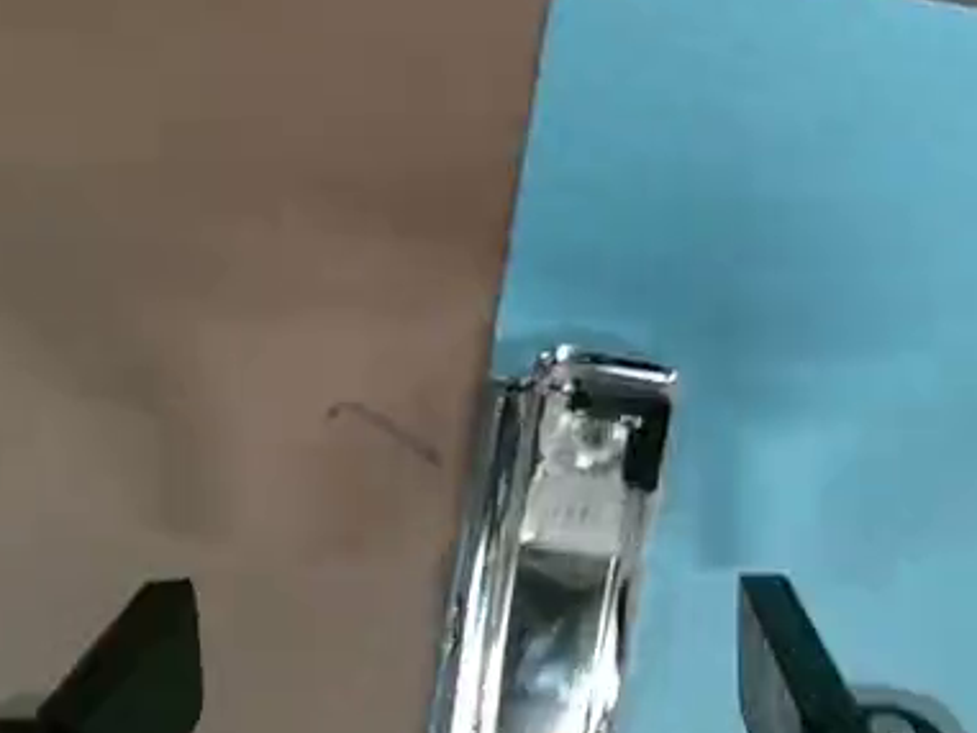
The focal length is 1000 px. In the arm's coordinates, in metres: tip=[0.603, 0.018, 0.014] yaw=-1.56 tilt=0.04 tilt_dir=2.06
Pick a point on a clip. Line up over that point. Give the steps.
Clip: pixel (567, 588)
Going straight down, the gripper lands at: (480, 574)
Offset right in the picture ≈ 0.015 m
Offset up in the picture ≈ -0.002 m
Picture right, in the arm's axes = (cos(yaw), sin(yaw)) = (cos(-1.56), sin(-1.56)) = (0.011, -1.000)
Picture up, in the arm's axes = (-sin(yaw), cos(yaw)) = (1.000, 0.011)
Move = offset right · picture right + offset up · picture up = 0.015 · (0.011, -1.000) + (-0.002) · (1.000, 0.011) = (-0.002, -0.015) m
Target = tip + move = (0.603, 0.018) + (-0.002, -0.015) = (0.601, 0.003) m
Distance to move = √((-0.002)² + (-0.015)²) = 0.015 m
Lined up already (within 0.02 m)? 0.015 < 0.02, so yes
